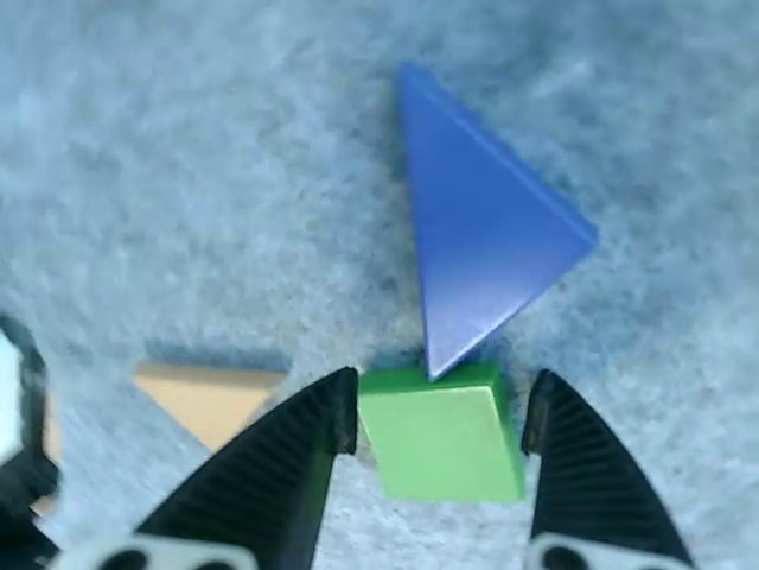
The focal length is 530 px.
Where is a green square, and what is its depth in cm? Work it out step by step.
Position in the image: (441, 437)
Edge pixels: (370, 443), (515, 431)
Size in the image = √((515 - 370)² + (443 - 431)²) = 145 px
Physical size ≈ 3.5 cm
Distance = focal length · physical size / size in the image = 530 · 3.5 / 145 = 12.8 cm
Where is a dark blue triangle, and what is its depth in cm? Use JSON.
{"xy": [480, 229], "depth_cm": 10.2}
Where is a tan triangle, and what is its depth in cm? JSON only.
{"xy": [209, 400], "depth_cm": 14.4}
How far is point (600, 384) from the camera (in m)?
0.119
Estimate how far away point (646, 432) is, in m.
0.120
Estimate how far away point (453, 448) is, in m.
0.124
